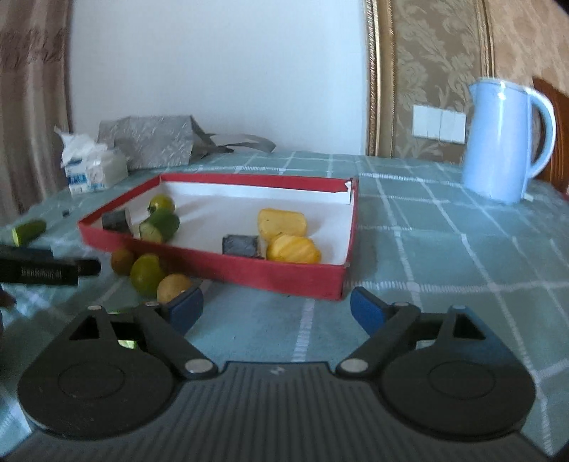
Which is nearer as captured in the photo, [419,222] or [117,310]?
[117,310]

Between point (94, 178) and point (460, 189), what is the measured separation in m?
0.75

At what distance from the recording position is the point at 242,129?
82.7 centimetres

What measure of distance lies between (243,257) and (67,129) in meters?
1.27

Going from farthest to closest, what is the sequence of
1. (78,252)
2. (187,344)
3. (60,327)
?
(78,252) → (60,327) → (187,344)

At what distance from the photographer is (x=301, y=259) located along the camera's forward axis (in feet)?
0.73

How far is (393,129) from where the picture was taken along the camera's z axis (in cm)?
65.2

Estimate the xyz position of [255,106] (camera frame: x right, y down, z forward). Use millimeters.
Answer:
(-66, -379, 788)

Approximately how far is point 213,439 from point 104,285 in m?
0.24

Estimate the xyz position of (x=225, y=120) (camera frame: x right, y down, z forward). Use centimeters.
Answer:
(-16.9, -34.9, 82.3)

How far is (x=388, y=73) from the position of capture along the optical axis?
581mm

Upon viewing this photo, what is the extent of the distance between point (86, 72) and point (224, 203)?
3.595 ft

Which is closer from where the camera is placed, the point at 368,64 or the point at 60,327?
the point at 60,327

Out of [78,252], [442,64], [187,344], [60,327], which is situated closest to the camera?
[187,344]

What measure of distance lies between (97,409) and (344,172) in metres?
0.52

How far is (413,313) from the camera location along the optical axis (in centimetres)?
8.0

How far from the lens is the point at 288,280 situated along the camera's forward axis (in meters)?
0.20

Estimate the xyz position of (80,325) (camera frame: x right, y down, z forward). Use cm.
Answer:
(-6.4, 3.3, 6.5)

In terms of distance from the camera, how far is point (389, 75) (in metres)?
0.58

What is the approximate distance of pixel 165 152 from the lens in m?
0.57

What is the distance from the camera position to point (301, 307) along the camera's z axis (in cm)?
19.7

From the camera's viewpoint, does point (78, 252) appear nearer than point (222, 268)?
No

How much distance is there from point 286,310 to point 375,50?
0.69 meters
